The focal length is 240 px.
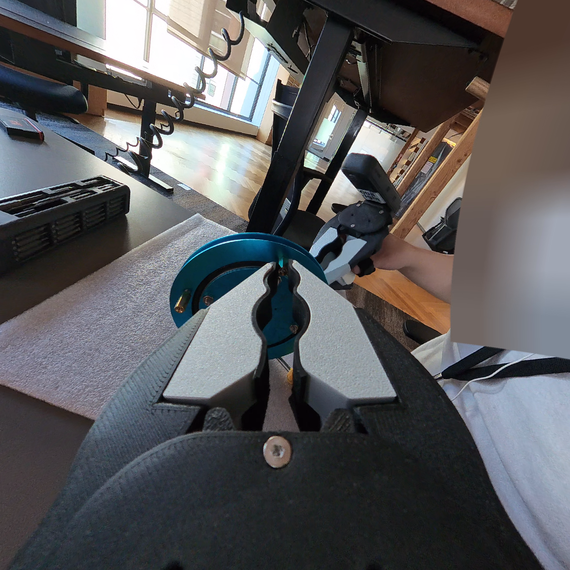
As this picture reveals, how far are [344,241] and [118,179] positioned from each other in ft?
1.24

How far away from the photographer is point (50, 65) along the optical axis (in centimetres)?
96.5

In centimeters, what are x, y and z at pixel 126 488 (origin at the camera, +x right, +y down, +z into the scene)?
(-3.0, 3.8, 4.5)

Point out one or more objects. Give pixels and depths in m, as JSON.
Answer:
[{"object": "white foam sheet", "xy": [108, 308], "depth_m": 0.203}, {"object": "round blue metal disc", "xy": [197, 271], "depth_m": 0.158}, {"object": "small black box", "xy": [21, 126], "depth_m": 0.372}, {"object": "black bit case", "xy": [61, 213], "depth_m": 0.222}]

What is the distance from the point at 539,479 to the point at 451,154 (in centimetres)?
359.4

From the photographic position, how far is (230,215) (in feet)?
7.17

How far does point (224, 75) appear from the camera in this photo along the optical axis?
4.74 m

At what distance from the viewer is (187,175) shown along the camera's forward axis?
251.0cm

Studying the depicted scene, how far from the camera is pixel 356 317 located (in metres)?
0.09

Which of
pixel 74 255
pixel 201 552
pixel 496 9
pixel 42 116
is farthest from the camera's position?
pixel 42 116

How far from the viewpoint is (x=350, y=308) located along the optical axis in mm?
95

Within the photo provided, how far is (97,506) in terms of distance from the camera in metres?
0.04

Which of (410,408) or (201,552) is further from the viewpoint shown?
(410,408)

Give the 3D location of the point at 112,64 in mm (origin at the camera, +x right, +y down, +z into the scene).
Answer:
(-784, -1004, 1088)

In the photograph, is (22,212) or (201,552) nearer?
(201,552)

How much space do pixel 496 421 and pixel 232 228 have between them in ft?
6.49

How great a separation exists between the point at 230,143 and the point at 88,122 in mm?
2732

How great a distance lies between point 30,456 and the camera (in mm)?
124
